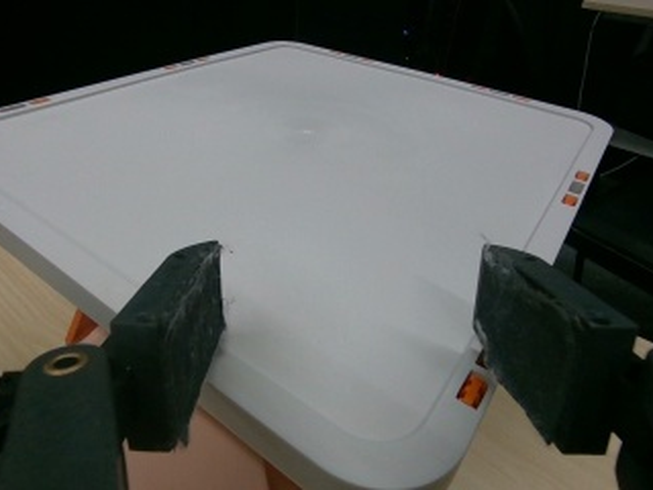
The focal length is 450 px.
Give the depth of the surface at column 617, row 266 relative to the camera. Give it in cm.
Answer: It's about 86.8 centimeters away.
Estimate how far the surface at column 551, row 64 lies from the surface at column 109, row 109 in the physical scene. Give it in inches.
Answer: 81.5 inches or so.
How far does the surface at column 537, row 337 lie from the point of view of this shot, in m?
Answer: Close to 0.076 meters.
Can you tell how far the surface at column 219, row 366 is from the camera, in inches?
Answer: Roughly 3.6 inches from the viewpoint.
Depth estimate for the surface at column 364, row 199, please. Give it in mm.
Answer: The depth is 179 millimeters.
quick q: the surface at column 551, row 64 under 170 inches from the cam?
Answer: yes
